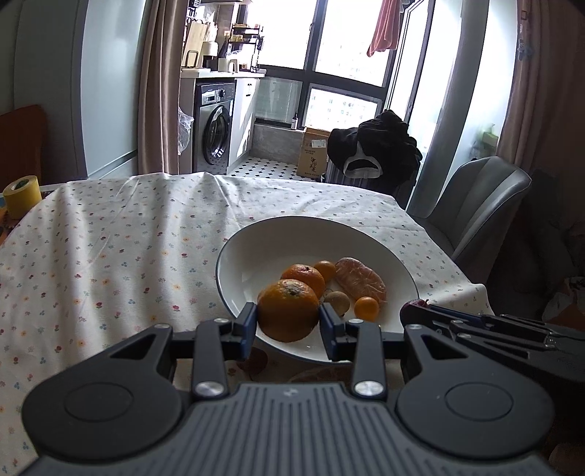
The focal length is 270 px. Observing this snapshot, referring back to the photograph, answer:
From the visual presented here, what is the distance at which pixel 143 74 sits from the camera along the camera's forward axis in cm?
85.1

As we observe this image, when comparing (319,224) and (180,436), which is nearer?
(180,436)

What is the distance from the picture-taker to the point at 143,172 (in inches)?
42.45

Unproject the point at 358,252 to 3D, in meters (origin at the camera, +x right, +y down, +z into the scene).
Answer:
(0.086, 0.010, 0.329)

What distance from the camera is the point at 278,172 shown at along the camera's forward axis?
249.9cm

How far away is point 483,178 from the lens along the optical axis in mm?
925

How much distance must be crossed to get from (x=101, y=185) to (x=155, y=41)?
2.809ft

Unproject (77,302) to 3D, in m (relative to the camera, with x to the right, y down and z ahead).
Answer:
(-0.207, 0.057, 0.202)

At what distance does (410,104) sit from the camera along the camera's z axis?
1.615 metres

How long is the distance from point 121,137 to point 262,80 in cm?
210.4

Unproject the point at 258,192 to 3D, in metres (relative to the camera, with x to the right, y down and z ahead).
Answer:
(-0.053, -0.090, 0.471)

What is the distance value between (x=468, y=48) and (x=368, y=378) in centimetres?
142.0

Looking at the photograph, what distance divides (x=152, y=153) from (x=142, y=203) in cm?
86.5

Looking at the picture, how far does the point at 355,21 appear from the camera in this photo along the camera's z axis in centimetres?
192.9

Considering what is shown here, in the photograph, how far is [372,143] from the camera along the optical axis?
44.32 inches

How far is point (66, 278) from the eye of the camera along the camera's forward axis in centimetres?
22.3

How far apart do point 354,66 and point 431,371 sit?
2.892 meters

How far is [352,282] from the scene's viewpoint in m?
0.291

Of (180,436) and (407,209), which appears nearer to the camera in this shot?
(180,436)

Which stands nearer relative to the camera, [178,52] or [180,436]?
[180,436]

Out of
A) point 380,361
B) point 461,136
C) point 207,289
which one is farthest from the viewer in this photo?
point 461,136

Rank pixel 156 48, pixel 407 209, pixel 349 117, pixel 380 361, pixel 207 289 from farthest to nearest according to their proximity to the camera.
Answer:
1. pixel 349 117
2. pixel 407 209
3. pixel 156 48
4. pixel 207 289
5. pixel 380 361

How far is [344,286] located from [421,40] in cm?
205.3
